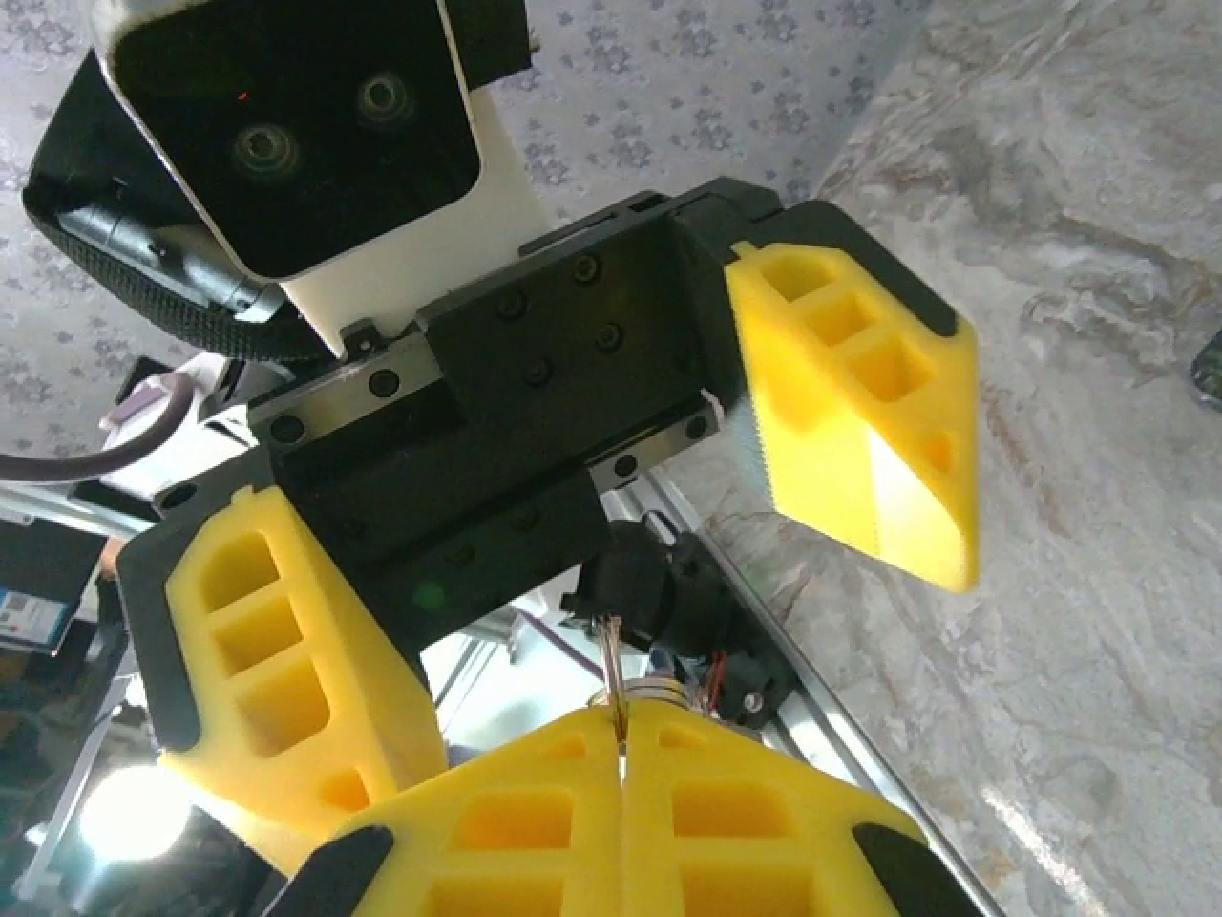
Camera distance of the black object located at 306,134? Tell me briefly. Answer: Depth: 10.9 cm.
